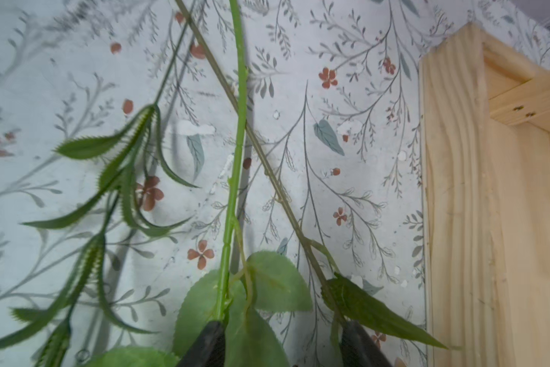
### Suppose the picture is rotated 270 degrees counterclockwise. Is the wooden rack at (538, 292) then in the bottom or top half?
bottom

### If a wipe transition reveals the image starting from the right edge, is the gripper revealed after or before the orange flower at (205, 252)?
before

### Using column numbers that increase to the right, is the column of the orange flower at (205, 252) the smaller number compared with the stem at (307, 249)?
yes

